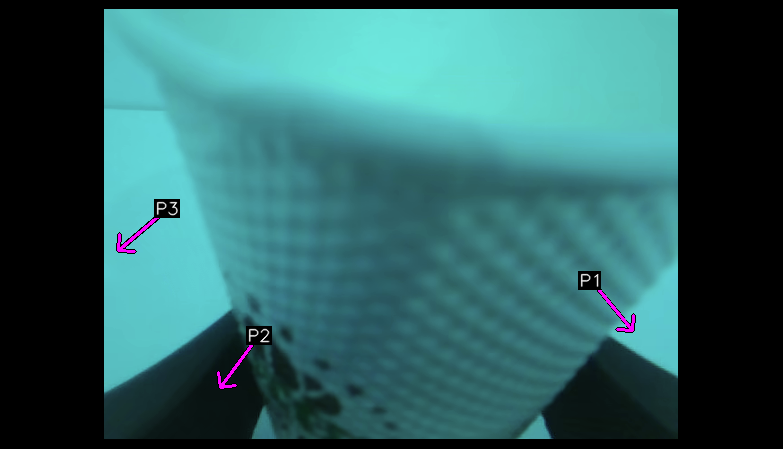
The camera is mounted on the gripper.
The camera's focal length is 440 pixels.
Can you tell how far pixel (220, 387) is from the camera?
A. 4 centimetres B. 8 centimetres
B.

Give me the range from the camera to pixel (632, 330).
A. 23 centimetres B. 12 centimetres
A.

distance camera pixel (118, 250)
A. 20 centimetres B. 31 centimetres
A.

